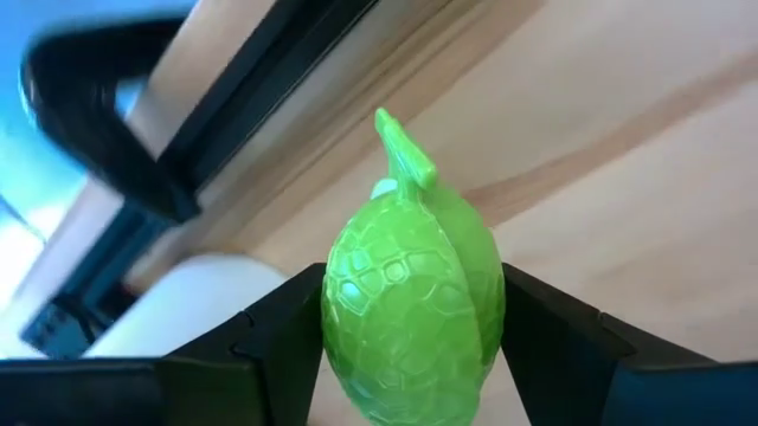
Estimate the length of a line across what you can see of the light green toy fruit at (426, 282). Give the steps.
Real size ≈ 4.1 cm
Edge pixels: (332, 251), (504, 308)
Size in pixels = √((504 - 332)² + (308 - 251)²) = 181 px
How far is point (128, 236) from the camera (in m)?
0.180
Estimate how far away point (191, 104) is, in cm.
15.0
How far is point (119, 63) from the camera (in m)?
0.143
